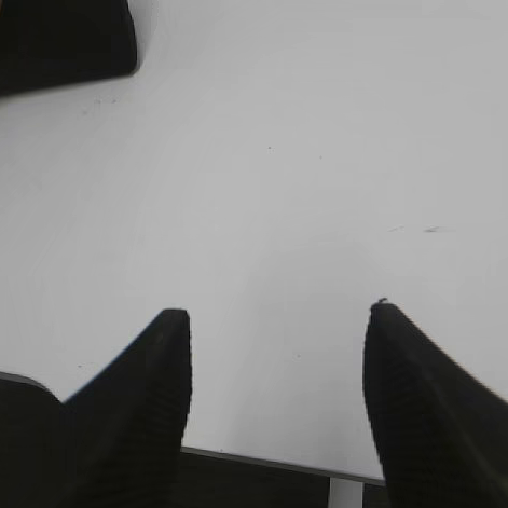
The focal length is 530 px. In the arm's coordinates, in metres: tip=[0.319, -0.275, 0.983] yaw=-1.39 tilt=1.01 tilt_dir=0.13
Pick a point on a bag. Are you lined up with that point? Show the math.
Bag: pixel (37, 44)
Where the gripper would land, going straight down: (246, 493)
Gap right in the picture ≈ -0.168 m
Gap up in the picture ≈ 0.307 m
Picture right, in the arm's axes = (cos(yaw), sin(yaw)) = (cos(-1.39), sin(-1.39)) = (0.180, -0.984)
Picture up, in the arm's axes = (-sin(yaw), cos(yaw)) = (0.984, 0.180)
Move = gap right * picture right + gap up * picture up = -0.168 * (0.180, -0.984) + 0.307 * (0.984, 0.180) = (0.272, 0.221) m
Target = tip + move = (0.319, -0.275) + (0.272, 0.221) = (0.591, -0.054) m
Distance to move = sqrt(0.272^2 + 0.221^2) = 0.350 m
Lined up (within 0.02 m)? 0.350 >= 0.02, so no
